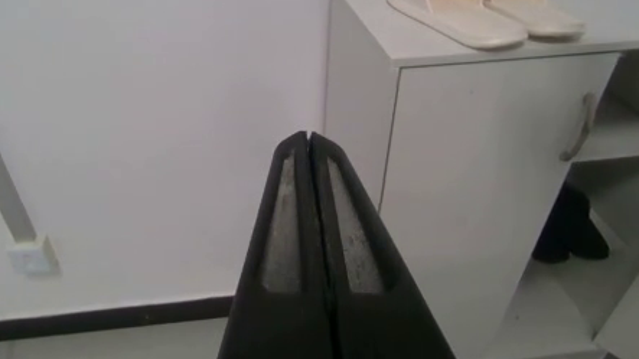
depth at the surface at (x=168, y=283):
40.3 inches
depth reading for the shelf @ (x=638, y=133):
32.6 inches
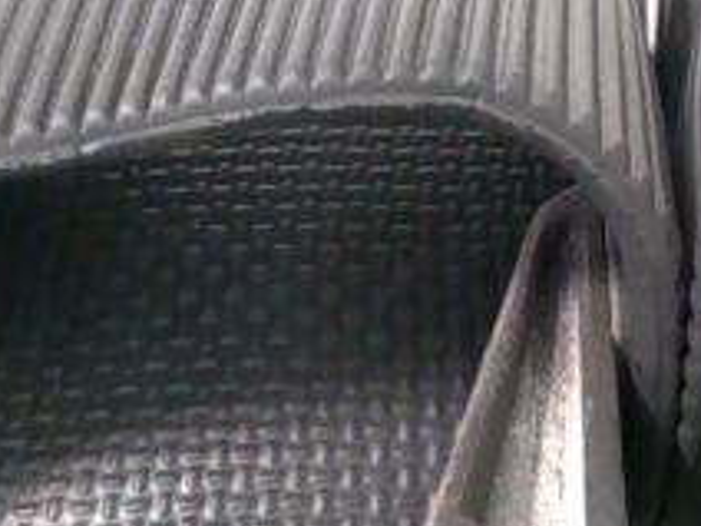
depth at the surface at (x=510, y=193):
4.7 inches
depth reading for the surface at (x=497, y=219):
4.7 inches
